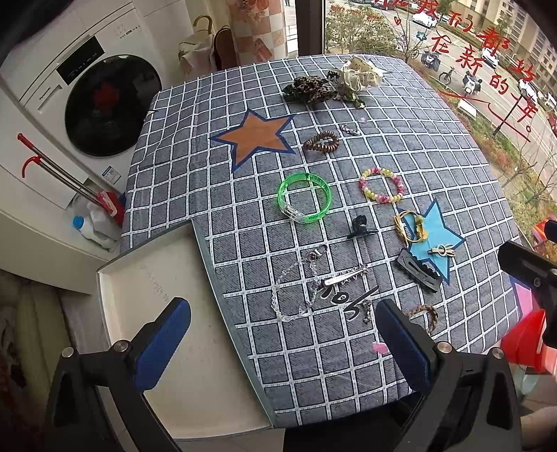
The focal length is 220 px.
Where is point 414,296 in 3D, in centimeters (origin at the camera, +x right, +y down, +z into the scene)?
(18.8, 9.5, 25.1)

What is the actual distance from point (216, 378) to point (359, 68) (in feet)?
1.951

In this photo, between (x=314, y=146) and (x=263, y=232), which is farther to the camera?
(x=314, y=146)

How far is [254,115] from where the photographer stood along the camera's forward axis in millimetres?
399

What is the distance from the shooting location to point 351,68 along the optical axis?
35.1 centimetres

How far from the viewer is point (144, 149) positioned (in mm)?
408

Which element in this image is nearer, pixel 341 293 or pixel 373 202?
pixel 341 293

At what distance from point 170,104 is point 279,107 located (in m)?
0.298

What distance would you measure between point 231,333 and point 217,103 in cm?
45.8

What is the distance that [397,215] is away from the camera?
0.967 ft

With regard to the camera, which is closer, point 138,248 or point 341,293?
point 341,293

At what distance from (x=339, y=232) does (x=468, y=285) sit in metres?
0.236

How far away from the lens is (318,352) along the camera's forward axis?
0.788 feet

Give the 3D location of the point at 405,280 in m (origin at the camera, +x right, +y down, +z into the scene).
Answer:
(0.175, 0.074, 0.260)

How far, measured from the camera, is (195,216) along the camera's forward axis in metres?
0.327

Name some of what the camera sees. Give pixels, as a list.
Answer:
- window [458, 63]
- washing machine [100, 98]

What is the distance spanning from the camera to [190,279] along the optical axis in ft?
0.941

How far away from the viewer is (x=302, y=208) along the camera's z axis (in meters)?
0.314
